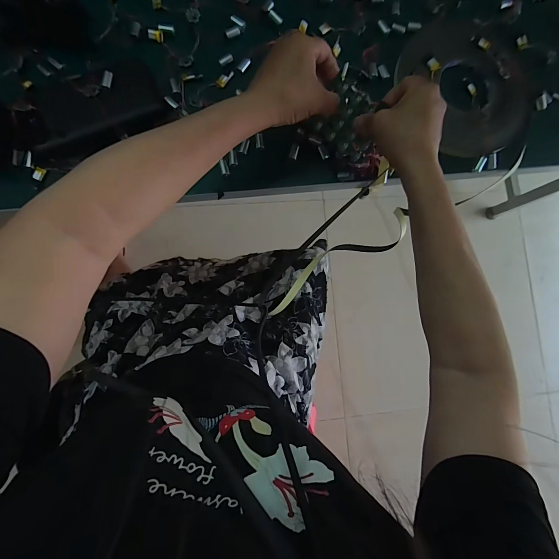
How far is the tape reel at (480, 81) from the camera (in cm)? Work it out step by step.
Edge pixels: (425, 25), (509, 145)
Actual size ≈ 19.9 cm
Apparent size = √((509 − 425)² + (145 − 25)²) = 146 px
Focal length ≈ 310 px
Distance from the camera = focal length × actual size / apparent size = 310 × 19.9 / 146 = 42.3 cm
